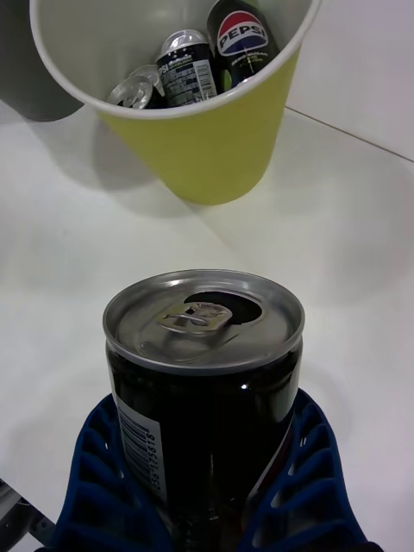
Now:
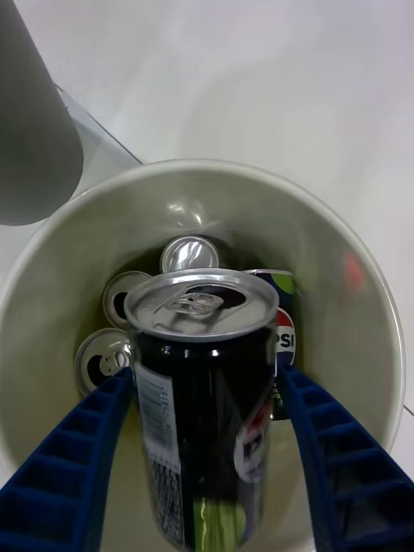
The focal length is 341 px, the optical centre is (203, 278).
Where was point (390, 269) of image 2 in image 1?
[378, 54]
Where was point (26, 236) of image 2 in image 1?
[69, 126]
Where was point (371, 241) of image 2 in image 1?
[352, 38]
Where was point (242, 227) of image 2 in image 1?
out of view
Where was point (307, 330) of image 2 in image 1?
[280, 37]
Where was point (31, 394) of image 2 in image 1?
[67, 68]
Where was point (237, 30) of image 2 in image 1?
out of view
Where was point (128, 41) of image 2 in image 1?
out of view
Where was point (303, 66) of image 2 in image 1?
out of view
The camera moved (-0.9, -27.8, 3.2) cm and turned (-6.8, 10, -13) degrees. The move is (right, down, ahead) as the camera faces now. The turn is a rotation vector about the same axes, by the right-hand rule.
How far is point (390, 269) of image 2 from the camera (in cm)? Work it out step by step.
Same point in image 1: (378, 54)
Lens distortion: too large to triangulate
Depth by eye: about 40.1 cm
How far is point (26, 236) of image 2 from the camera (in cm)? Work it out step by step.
Same point in image 1: (69, 126)
Lens distortion: small
Corrected for the turn = (69, 126) rotated by (6.8, -10, 13) degrees = (32, 20)
Disparity in y = 20 - 236 = -216 px
Pixels from centre = 20 - 278 = -258 px
Depth = (focal length * move down - pixels from centre * move ahead) / disparity = (341 * (-27.8) - (-258) * 3.2) / (-216) = (-9479.8 - (-825.6)) / (-216) = -8654.2 / (-216) = 40.1 cm
